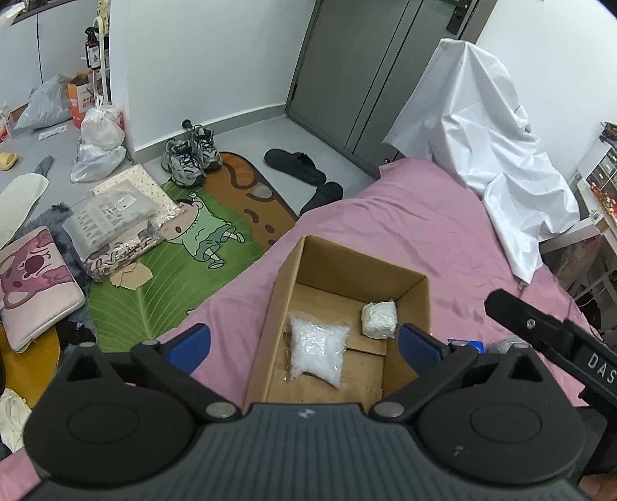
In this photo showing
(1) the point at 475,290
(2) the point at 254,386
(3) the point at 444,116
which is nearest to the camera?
(2) the point at 254,386

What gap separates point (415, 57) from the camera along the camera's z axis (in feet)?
2.957

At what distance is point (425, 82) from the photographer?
2.075 ft

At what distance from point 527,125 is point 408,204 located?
655 mm

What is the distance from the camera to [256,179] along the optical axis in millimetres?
1116

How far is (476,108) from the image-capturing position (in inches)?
24.76

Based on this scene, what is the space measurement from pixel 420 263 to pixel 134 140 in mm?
1105

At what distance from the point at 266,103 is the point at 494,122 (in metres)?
1.122

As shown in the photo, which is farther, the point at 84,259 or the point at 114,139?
the point at 114,139

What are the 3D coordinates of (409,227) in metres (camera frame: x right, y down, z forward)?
(0.183, -0.054, 0.484)

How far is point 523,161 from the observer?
2.088 ft

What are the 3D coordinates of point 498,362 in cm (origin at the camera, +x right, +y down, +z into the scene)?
(6.3, 3.4, 7.5)

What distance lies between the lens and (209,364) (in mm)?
279

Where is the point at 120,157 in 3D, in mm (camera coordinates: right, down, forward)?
(-734, -397, 919)

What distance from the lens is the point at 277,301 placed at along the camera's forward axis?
0.281 m

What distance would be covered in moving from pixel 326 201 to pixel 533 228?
0.757 m

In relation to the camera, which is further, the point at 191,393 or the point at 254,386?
the point at 254,386

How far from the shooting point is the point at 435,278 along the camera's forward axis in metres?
0.421

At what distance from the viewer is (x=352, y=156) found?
4.530 ft

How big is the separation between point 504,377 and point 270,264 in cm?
33.6

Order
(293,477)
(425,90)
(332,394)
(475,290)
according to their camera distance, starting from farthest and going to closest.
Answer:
(425,90)
(475,290)
(332,394)
(293,477)

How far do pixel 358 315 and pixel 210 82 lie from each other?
114.8 cm
